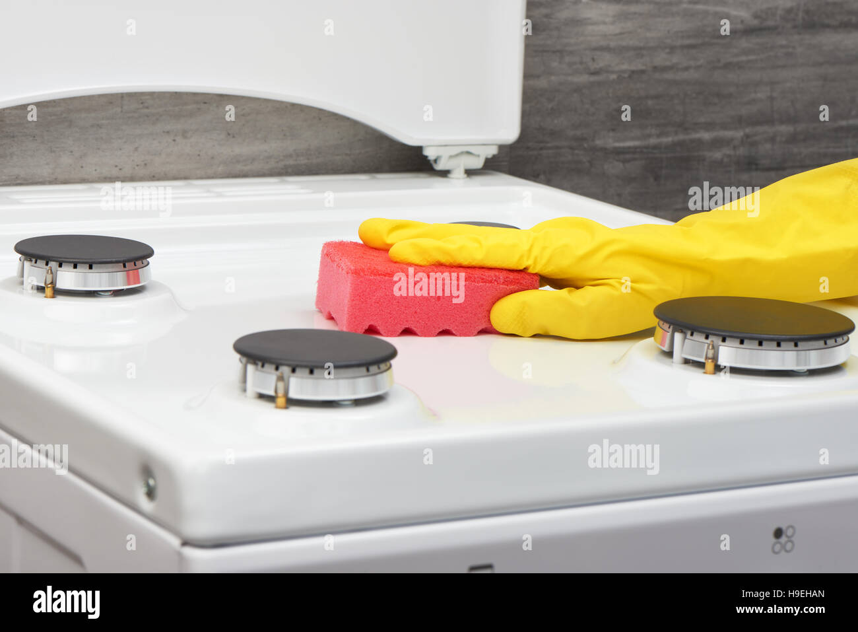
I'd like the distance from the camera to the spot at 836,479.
75.5 cm.
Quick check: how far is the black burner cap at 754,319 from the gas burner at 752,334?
2.8 cm.
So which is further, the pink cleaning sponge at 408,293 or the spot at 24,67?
The spot at 24,67.
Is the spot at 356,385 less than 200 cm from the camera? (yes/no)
Yes.
